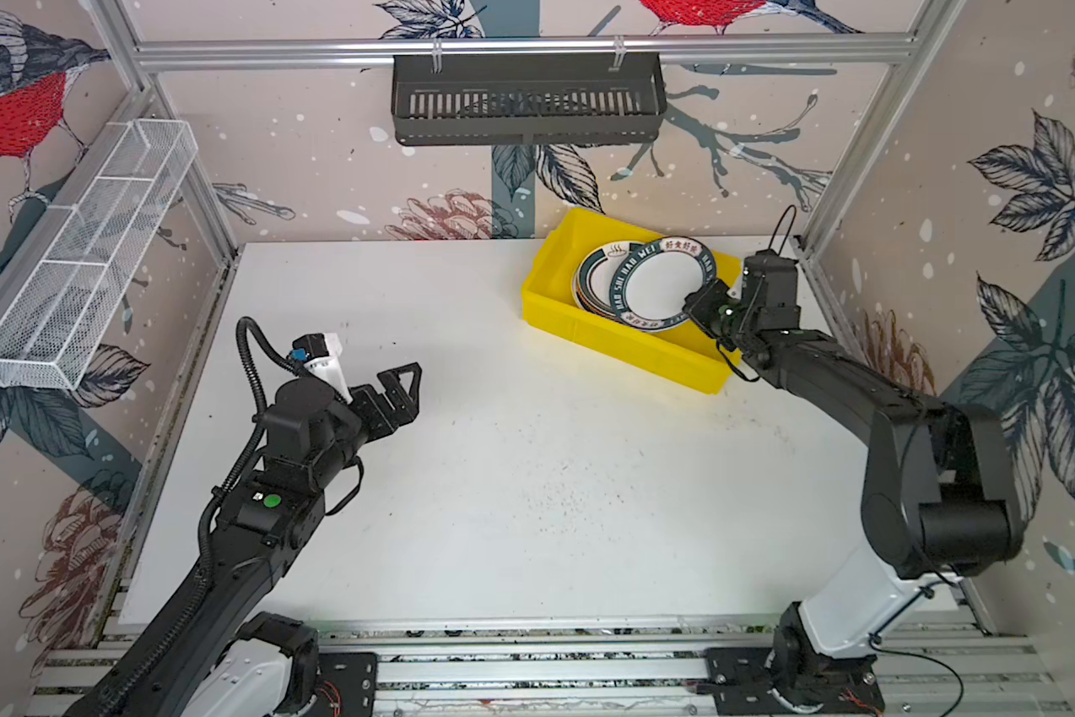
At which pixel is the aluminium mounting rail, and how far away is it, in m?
(467, 677), 0.763 m
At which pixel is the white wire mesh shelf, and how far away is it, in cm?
(40, 321), 72.7 cm
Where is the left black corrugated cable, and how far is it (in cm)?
(168, 625), 47.1 cm
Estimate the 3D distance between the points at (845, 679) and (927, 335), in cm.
55.8
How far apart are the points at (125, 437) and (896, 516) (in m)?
1.012
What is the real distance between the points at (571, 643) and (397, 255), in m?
0.774
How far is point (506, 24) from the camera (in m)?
0.972
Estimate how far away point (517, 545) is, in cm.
86.7
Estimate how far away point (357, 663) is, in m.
0.756
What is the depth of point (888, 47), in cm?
95.3
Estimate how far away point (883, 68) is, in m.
1.005
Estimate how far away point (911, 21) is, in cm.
94.4
